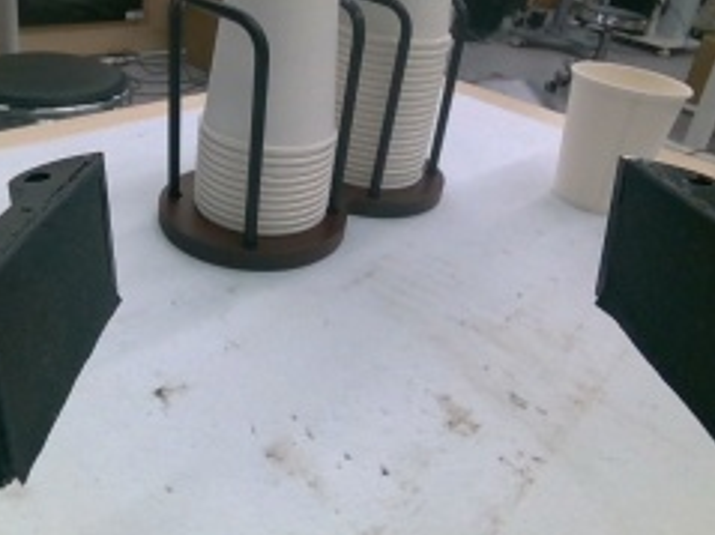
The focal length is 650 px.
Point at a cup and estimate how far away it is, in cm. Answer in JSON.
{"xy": [626, 100], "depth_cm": 40.8}
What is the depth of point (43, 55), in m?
1.37
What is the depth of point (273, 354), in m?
0.28
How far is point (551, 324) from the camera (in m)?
0.32
